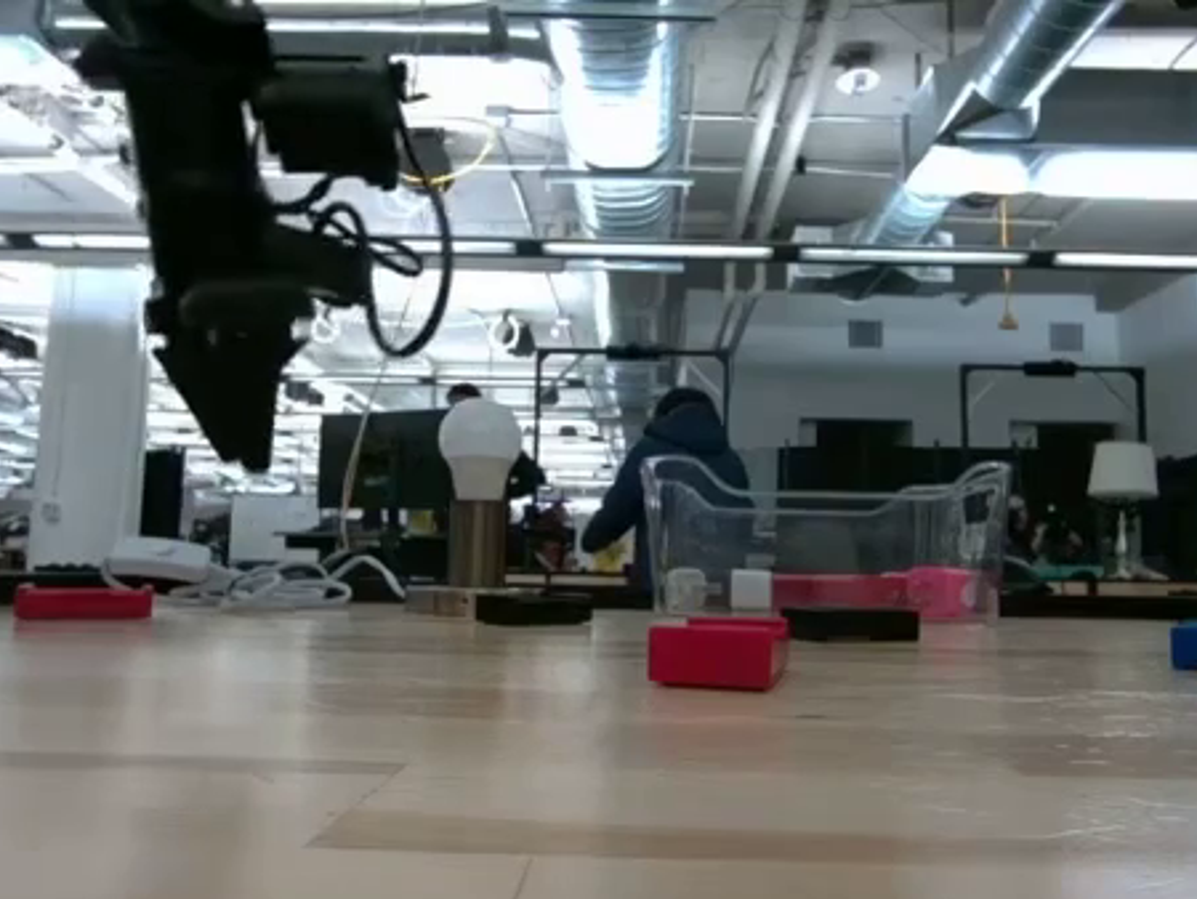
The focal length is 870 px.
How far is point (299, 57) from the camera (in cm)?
46.3
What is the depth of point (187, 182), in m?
0.43
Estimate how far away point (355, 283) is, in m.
0.49
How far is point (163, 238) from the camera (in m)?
0.44
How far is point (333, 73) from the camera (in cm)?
45.1
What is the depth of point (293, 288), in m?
0.41
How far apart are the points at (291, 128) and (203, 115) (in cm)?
4.1
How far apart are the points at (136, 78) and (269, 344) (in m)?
0.14
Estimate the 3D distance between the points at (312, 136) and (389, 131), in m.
0.04
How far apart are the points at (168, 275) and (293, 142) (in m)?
0.09
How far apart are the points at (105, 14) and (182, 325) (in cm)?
19.5
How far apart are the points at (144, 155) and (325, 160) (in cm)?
8.5
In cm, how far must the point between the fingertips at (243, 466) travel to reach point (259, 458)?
4.0
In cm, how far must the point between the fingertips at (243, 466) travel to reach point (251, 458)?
4.0
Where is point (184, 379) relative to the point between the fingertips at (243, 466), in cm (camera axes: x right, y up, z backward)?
-3.9, 5.1, -1.1
